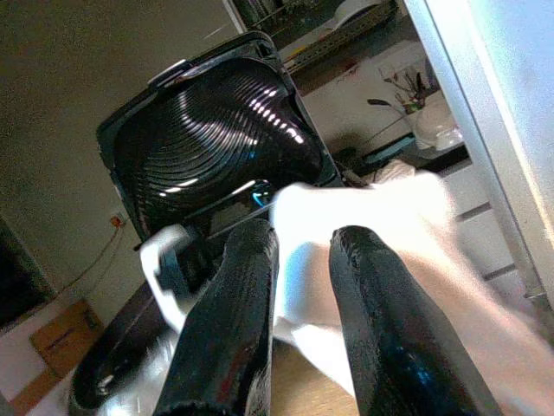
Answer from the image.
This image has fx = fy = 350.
Tell me the distance between the camera and the point at (500,117).
In this image, the depth of the point at (500,117) is roughly 276 millimeters.
What's the camera depth reading for the point at (357,388)?
The depth of the point at (357,388) is 70 millimeters.
depth from camera for the point at (485,66)
The estimated depth of the point at (485,66) from the camera is 270 millimeters.
Distance from camera to the point at (250,307): does it exceed 40 millimeters? Write 1 for yes and 0 for no.
1
